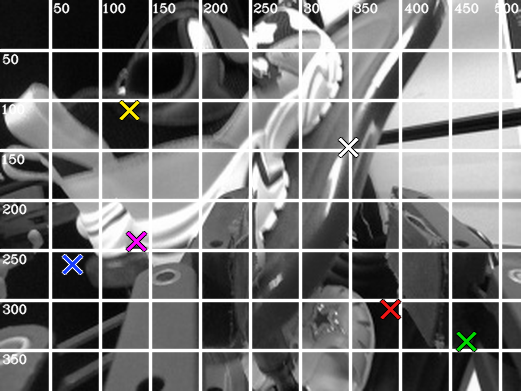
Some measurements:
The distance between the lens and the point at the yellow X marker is 15.5 cm.
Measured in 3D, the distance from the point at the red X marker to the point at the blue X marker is 109.2 cm.
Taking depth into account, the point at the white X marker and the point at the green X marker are 11.5 cm apart.
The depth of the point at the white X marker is 17.5 cm.
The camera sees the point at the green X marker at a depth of 7.4 cm.
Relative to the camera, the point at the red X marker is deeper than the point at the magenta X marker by 4.5 cm.
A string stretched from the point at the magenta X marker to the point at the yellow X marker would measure 14.6 cm.
